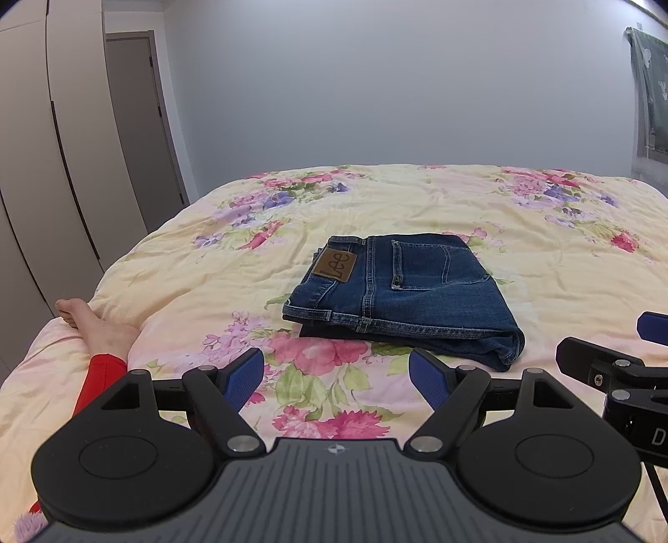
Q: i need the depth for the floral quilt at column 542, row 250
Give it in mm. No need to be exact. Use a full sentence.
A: Along the camera's viewing axis, the floral quilt at column 542, row 250 is 474 millimetres out.
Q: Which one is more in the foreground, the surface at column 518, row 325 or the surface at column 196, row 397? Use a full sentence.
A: Between the surface at column 196, row 397 and the surface at column 518, row 325, the nearer to the camera turns out to be the surface at column 196, row 397.
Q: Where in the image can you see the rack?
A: The camera can't see the rack from here.
